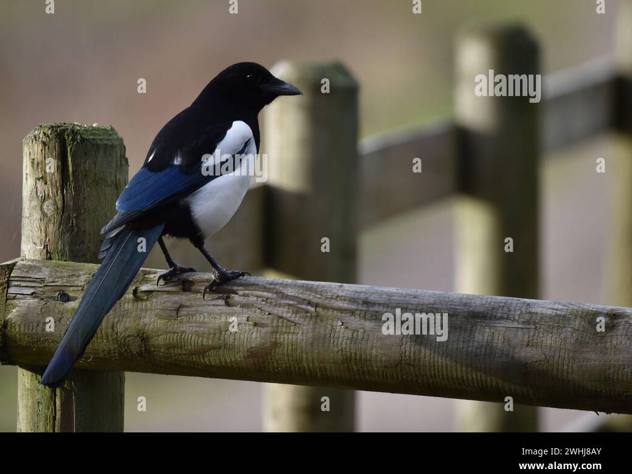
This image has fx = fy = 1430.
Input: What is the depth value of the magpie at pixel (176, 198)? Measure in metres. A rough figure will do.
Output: About 1.50 metres from the camera.
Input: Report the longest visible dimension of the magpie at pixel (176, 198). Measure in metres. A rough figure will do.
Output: Around 0.41 metres long.
